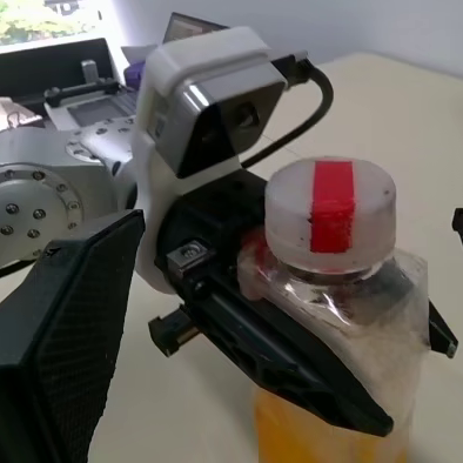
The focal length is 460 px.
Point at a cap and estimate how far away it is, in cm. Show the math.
Position in the image: (330, 222)
Opposite edges: (266, 215), (395, 215)
Apparent size = 395 - 266 = 129 px
Actual size ≈ 3.4 cm
Depth = focal length · actual size / apparent size = 460 · 3.4 / 129 = 12.1 cm
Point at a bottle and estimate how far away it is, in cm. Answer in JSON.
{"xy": [322, 257], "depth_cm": 12.0}
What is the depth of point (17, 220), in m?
0.211
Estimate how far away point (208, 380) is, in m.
0.298
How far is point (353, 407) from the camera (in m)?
0.117
